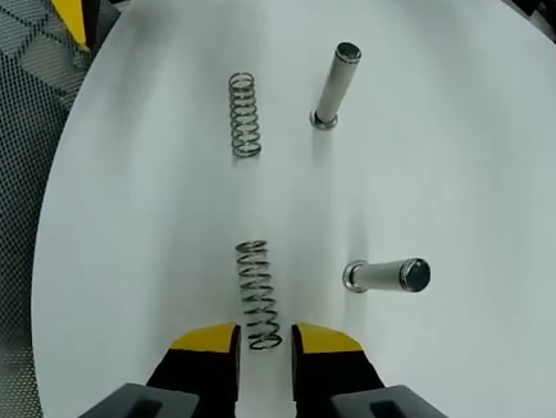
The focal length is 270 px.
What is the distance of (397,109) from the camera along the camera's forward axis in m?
0.163

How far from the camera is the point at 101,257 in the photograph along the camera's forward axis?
124 millimetres

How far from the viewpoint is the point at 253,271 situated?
0.421ft

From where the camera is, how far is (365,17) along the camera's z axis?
19.2 cm

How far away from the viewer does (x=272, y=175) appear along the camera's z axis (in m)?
0.143

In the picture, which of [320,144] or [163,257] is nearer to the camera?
[163,257]

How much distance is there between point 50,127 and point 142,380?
206 mm

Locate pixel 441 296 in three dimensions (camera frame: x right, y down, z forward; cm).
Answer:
(9.6, 5.0, 13.2)

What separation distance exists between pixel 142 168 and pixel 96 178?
0.105ft

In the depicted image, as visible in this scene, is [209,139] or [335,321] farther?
[209,139]

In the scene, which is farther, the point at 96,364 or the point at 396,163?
the point at 396,163

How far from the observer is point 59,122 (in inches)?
6.63

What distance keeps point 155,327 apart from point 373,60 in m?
0.224

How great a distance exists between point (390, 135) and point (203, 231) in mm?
125

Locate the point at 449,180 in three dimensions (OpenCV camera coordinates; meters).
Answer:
(0.113, -0.019, 0.152)

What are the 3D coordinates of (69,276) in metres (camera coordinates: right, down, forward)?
(-0.118, 0.039, 0.119)

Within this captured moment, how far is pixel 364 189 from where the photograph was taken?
14.5cm

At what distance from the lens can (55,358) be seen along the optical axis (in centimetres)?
10.3

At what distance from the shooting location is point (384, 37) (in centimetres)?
18.5

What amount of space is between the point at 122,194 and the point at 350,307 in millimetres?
136

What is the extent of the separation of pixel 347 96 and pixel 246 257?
11.8 cm
